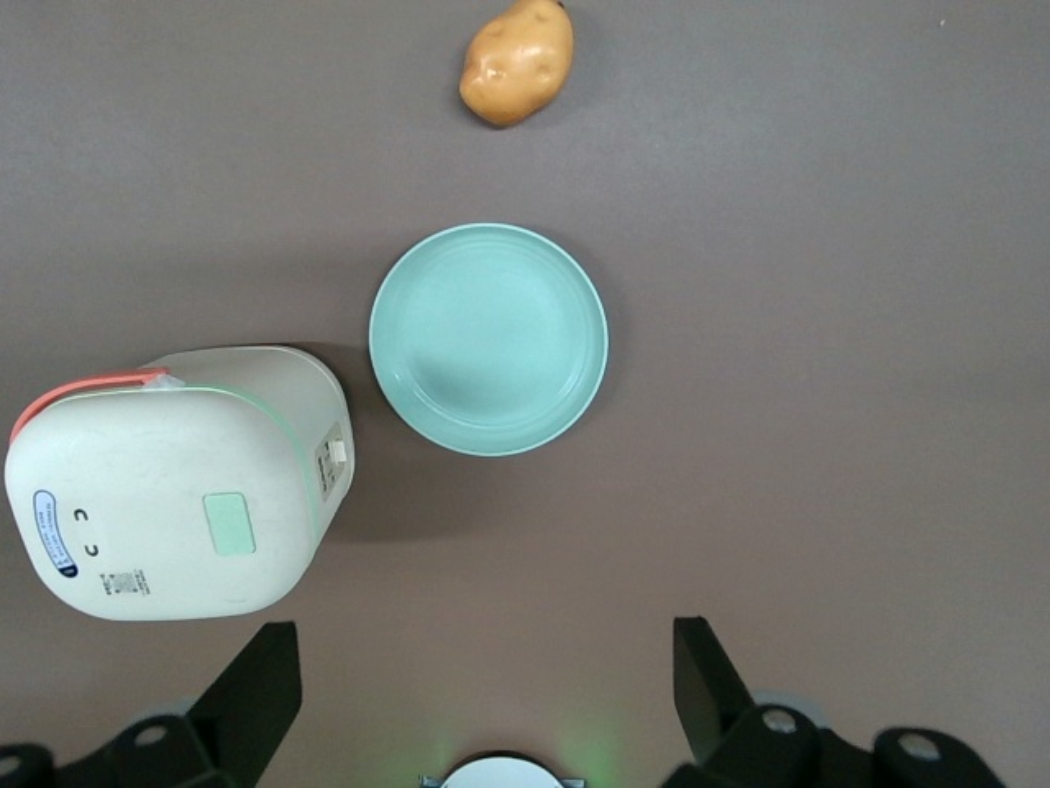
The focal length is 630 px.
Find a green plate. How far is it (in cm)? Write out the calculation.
Location: (486, 332)
Edges: (436, 235), (541, 444)
Apparent size = sqrt((541 - 436)**2 + (444 - 235)**2) = 234 px
Physical size ~ 19.7 cm
Distance = focal length * physical size / apparent size = 630 * 19.7 / 234 = 53.0 cm
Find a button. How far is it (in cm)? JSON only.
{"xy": [223, 508], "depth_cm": 39.7}
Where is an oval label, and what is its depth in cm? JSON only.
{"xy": [45, 508], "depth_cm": 39.6}
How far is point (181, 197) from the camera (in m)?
0.514
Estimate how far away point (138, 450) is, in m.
0.387
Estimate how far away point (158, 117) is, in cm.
49.6
